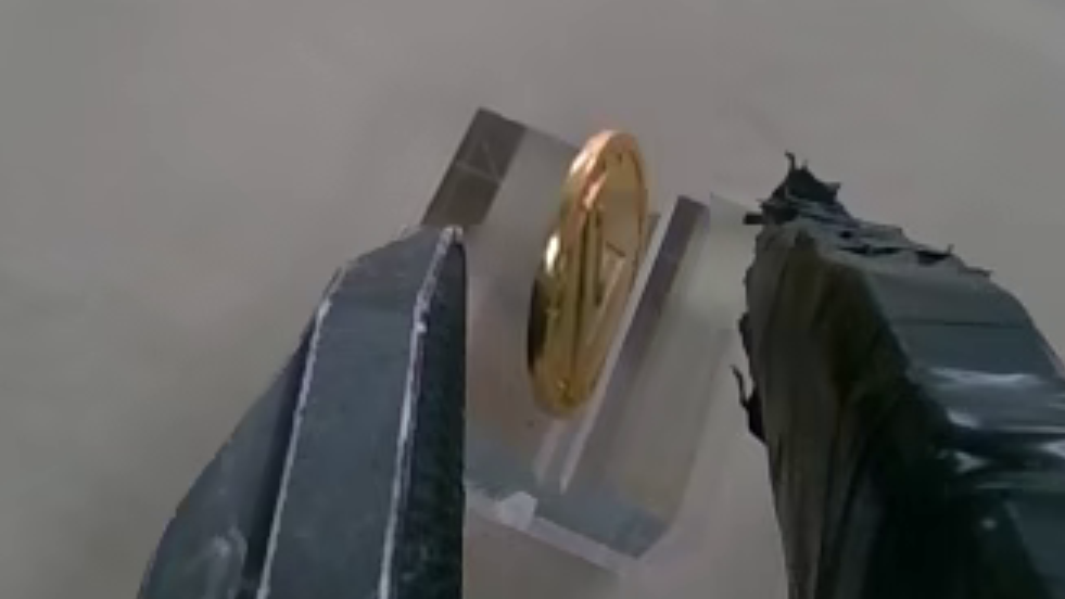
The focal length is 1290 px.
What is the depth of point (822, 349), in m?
0.08
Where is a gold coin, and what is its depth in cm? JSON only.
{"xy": [587, 265], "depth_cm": 11.7}
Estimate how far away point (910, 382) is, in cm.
7.0
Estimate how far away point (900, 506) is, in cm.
6.8
